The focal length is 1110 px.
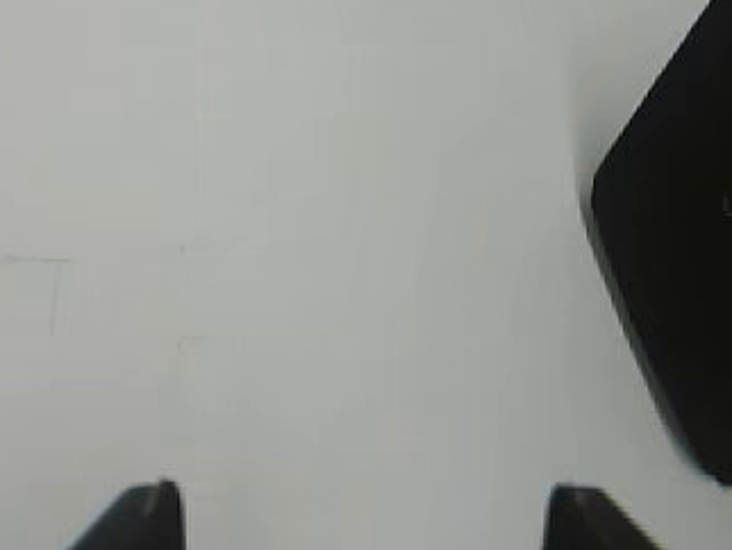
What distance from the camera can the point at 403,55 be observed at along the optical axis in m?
0.579

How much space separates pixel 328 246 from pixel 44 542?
17.6 centimetres

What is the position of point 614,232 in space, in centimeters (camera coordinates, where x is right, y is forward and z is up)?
(10.7, 48.4, 1.8)

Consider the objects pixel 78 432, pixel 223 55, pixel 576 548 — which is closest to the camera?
pixel 576 548

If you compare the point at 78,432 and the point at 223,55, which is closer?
the point at 78,432

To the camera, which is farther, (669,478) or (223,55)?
(223,55)

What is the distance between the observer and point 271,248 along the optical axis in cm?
47.9

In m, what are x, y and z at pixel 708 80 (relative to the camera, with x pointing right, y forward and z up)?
(0.123, 0.404, 0.070)

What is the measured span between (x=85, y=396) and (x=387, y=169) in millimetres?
182

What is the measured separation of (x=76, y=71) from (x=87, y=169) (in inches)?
2.69

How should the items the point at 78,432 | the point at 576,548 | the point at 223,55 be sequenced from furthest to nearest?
the point at 223,55 → the point at 78,432 → the point at 576,548

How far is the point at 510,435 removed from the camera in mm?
431

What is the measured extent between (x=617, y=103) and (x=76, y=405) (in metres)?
0.315

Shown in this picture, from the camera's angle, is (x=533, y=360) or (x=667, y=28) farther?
(x=667, y=28)

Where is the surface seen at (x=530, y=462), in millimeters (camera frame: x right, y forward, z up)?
(62, 423, -71)

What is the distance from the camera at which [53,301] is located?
0.446m

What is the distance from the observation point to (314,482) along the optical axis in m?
0.406

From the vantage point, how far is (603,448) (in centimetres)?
43.1

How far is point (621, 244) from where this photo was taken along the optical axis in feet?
1.560

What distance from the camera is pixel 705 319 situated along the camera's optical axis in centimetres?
40.9

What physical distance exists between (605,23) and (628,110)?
2.92 inches

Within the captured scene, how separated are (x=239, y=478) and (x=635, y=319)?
17.7 centimetres

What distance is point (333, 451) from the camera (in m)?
0.417
